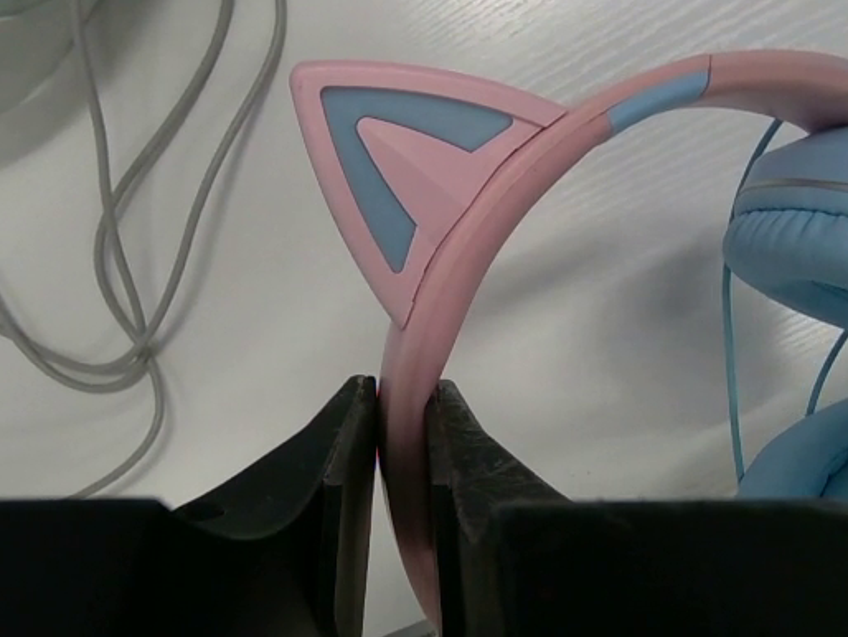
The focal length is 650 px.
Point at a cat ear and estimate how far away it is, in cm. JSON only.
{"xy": [406, 141], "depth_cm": 12.1}
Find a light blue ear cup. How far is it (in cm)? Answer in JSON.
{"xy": [838, 231], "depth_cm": 13.7}
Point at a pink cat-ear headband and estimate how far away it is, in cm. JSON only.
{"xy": [431, 160], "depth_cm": 12.2}
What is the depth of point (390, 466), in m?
0.131
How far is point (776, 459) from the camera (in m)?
0.193
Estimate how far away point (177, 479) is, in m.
0.309
